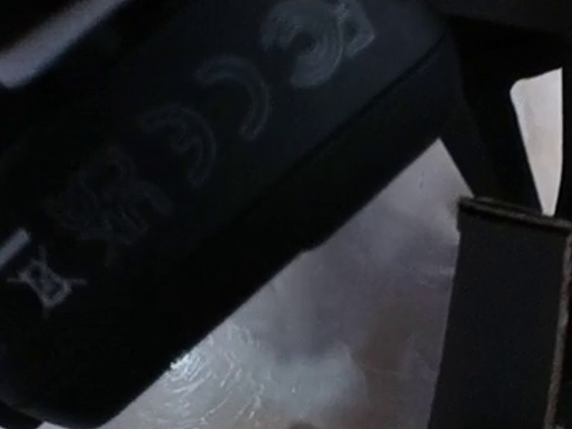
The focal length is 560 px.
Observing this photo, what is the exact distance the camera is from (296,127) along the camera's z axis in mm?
39

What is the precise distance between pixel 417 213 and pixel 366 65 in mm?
120

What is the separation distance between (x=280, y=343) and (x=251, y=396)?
16 mm

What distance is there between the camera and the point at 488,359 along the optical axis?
87 millimetres

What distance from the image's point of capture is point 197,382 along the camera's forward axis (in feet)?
0.48

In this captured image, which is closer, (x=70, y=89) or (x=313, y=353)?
(x=70, y=89)

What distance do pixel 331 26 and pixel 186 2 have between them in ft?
0.03

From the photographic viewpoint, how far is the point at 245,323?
149 millimetres

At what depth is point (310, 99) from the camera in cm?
3.8

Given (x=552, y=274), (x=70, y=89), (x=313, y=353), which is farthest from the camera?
(x=313, y=353)

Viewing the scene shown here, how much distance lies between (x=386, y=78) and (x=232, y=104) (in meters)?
0.01

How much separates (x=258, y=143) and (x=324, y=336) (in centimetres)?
11.6

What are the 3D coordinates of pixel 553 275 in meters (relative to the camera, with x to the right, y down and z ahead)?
(0.040, 0.009, 0.077)

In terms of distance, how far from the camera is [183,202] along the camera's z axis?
0.04m

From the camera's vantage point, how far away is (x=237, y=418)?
0.469ft

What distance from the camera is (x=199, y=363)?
0.480 feet

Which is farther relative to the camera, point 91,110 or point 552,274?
point 552,274

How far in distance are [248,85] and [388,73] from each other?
0.42 inches

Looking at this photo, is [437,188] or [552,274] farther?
[437,188]

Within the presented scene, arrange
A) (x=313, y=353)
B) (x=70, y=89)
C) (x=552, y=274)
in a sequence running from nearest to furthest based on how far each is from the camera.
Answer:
(x=70, y=89)
(x=552, y=274)
(x=313, y=353)

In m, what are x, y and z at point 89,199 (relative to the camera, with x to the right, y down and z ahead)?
(-0.013, -0.001, 0.036)

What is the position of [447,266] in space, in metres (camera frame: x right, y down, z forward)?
(0.045, 0.014, 0.152)

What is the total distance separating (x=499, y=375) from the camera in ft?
0.28
